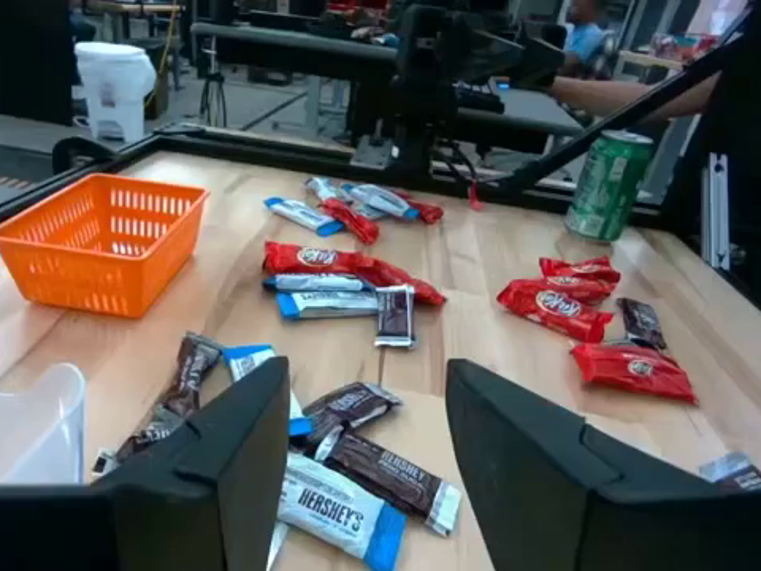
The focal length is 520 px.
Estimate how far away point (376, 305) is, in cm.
41.7
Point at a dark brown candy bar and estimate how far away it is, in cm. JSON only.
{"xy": [398, 481], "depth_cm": 26.3}
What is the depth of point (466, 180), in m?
0.706
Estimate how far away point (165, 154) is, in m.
0.734
